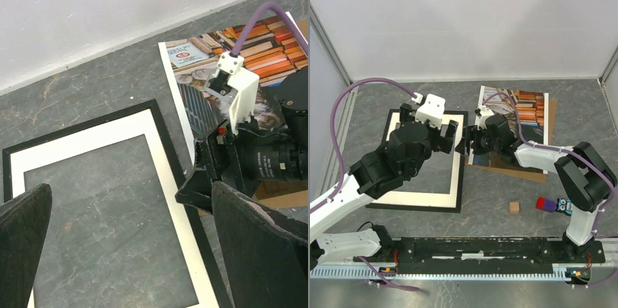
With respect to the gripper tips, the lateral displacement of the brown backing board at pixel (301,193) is 27.4 cm to the right.
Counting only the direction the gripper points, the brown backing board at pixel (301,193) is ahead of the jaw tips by 15.3 cm.
